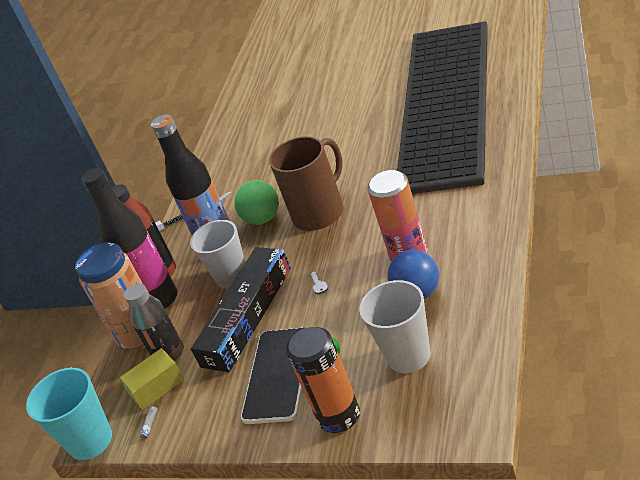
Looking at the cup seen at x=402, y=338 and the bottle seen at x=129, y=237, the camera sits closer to the cup.
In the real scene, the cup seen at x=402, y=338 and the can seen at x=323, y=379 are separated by 0.11 m, point to point.
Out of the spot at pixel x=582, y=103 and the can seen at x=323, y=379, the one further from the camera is the spot at pixel x=582, y=103.
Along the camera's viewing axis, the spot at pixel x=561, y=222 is 2.63 m out.
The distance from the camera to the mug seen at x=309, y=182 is 1.44 m.
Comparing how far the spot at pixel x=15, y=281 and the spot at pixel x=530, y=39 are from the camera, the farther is the spot at pixel x=15, y=281.
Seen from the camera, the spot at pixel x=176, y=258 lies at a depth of 1.53 m.
